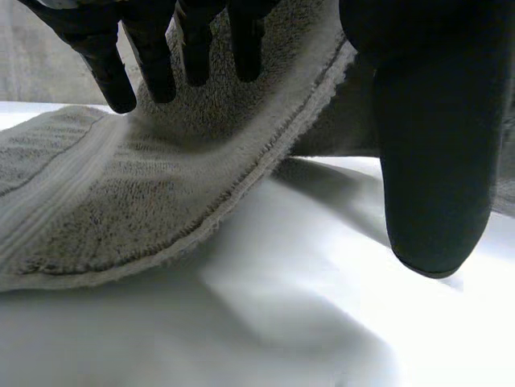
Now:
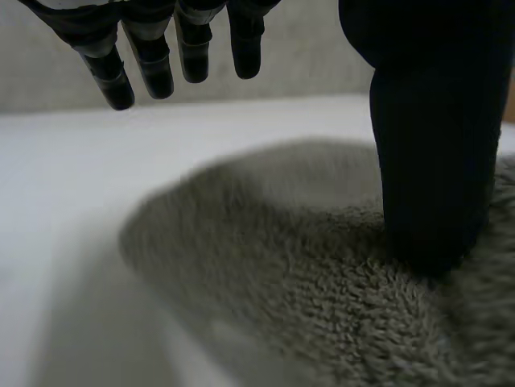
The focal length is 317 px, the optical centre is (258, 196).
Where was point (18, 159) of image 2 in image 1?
out of view
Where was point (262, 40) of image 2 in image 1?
hidden
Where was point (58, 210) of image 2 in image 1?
out of view
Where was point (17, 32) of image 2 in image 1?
out of view
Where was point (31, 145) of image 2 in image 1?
out of view
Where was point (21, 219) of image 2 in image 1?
out of view
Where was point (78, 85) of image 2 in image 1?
out of view
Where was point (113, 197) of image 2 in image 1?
out of view
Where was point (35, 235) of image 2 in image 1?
out of view
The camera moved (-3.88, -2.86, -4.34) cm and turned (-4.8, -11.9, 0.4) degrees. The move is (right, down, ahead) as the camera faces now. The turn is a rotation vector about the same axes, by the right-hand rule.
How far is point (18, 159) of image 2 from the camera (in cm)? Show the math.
Match in image 1: out of view, so can't triangulate
Estimated depth ≈ 42.6 cm
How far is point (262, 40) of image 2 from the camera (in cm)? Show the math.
Match in image 1: hidden, so can't triangulate
Estimated depth ≈ 73.3 cm
